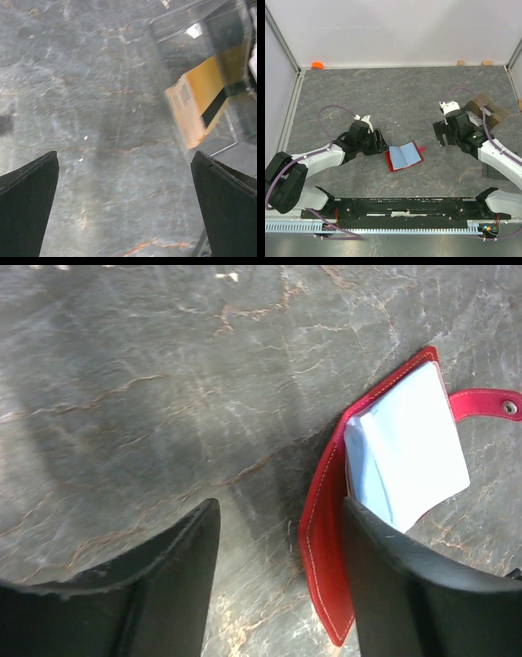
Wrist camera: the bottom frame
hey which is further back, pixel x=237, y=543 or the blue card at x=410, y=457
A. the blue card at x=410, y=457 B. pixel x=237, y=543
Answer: A
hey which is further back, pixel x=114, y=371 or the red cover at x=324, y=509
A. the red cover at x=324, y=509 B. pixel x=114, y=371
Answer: A
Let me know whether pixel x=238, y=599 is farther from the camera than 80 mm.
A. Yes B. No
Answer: A
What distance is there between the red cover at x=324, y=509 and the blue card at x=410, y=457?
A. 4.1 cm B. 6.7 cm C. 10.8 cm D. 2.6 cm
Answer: B
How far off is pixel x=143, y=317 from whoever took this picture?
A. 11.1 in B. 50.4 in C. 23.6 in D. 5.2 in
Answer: D
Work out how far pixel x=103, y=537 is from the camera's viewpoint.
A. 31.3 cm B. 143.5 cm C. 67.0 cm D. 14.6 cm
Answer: D
